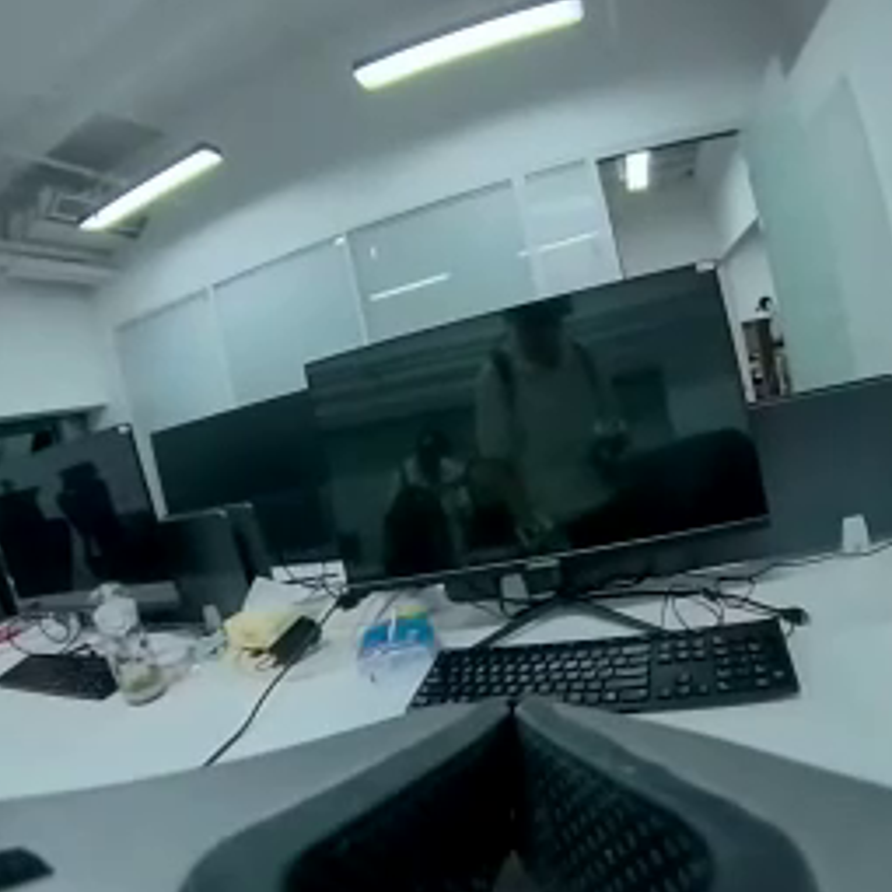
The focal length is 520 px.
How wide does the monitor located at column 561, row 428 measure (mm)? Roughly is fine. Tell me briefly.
Measured across, the monitor located at column 561, row 428 comes to 347 millimeters.
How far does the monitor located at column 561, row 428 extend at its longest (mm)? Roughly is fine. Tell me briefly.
The actual length of the monitor located at column 561, row 428 is close to 592 millimeters.
